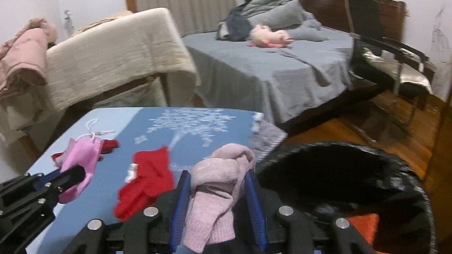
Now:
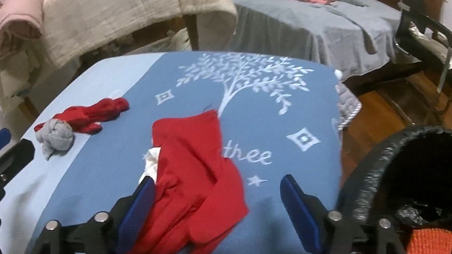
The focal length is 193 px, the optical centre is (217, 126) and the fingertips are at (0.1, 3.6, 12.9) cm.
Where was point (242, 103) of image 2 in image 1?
[184, 142]
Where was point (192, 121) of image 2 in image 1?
[154, 152]
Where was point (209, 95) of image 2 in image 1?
[166, 137]
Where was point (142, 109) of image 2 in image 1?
[127, 146]
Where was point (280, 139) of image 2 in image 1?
[201, 160]
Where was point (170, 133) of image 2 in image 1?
[142, 158]
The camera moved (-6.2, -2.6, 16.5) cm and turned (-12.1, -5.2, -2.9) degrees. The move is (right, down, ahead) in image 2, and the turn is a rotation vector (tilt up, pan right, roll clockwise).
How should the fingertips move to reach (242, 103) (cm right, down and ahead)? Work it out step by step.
Same point in image 1: (184, 142)
Lens distortion: small
Corrected for the turn = (184, 142) rotated by (12.1, 5.2, 2.9) degrees = (202, 100)
Parallax in x = 202 - 242 = -40 px
Pixels from centre = 202 - 217 = -15 px
Depth = (focal length * move right - pixels from centre * move ahead) / parallax = (193 * (-6.2) - (-15) * 16.5) / (-40) = (-1196.6 - (-247.5)) / (-40) = -949.1 / (-40) = 23.7 cm
Right of the camera = (x - centre x) * depth / focal length = (242 - 217) * 23.7 / 193 = 3.1 cm
Down from the camera = (y - centre y) * depth / focal length = (103 - 126) * 23.7 / 193 = -2.8 cm
Offset = (right, down, depth) - fingertips = (3.1, -2.8, 23.7) - (0.1, 3.6, 12.9) = (3.0, -6.4, 10.8) cm
Is that point where the fingertips would close? no
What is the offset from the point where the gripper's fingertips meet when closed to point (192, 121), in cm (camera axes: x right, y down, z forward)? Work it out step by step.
Same point in image 1: (154, 152)
Lens distortion: too large to triangulate
Depth: about 20.3 cm
Right of the camera = (x - centre x) * depth / focal length = (192 - 217) * 20.3 / 193 = -2.6 cm
Down from the camera = (y - centre y) * depth / focal length = (121 - 126) * 20.3 / 193 = -0.5 cm
Offset = (right, down, depth) - fingertips = (-2.6, -0.5, 20.3) - (0.1, 3.6, 12.9) = (-2.7, -4.1, 7.4) cm
Is that point where the fingertips would close? no
